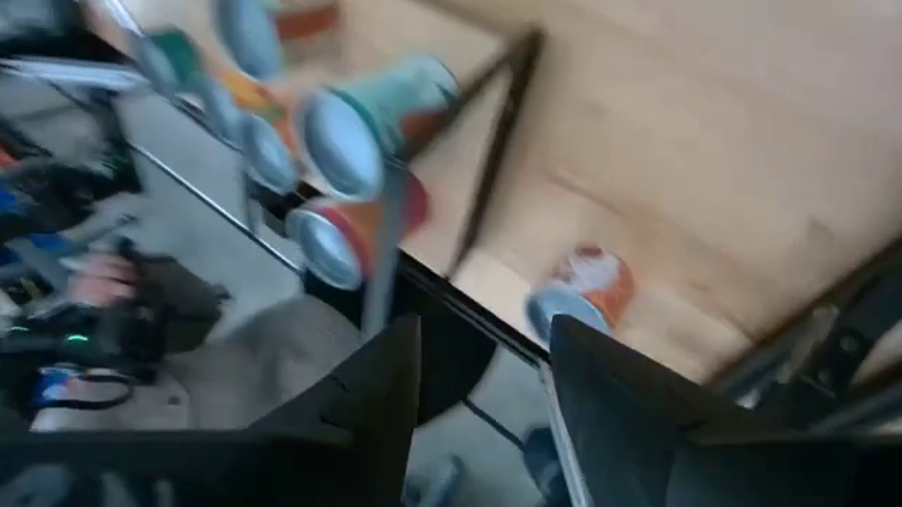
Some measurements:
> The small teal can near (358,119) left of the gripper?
Yep.
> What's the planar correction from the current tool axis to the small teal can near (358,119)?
6.0 centimeters left; 3.7 centimeters up.
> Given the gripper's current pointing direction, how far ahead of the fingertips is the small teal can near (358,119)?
16.1 centimeters.
